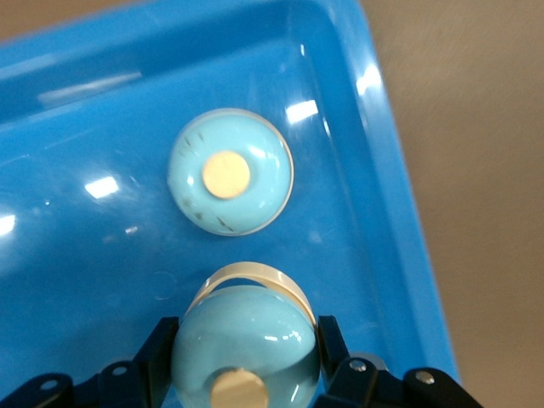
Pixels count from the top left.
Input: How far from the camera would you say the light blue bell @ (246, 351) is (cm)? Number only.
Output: 11.9
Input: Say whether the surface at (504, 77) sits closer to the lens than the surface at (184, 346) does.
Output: No.
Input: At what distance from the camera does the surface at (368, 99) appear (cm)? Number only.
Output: 15.9
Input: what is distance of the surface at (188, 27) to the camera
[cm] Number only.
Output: 15.8
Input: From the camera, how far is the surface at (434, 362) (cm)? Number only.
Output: 17.3
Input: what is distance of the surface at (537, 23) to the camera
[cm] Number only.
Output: 19.0
